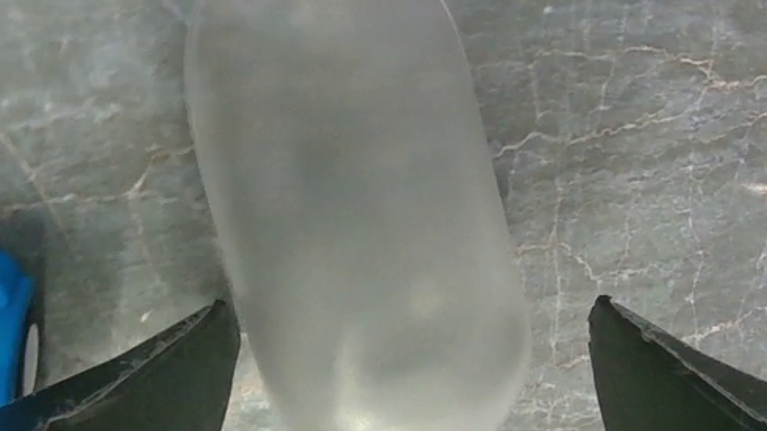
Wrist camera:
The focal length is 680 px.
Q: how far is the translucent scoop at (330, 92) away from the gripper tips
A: 5.2 cm
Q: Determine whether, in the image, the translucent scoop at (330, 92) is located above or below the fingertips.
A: above
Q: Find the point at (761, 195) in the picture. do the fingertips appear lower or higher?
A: lower
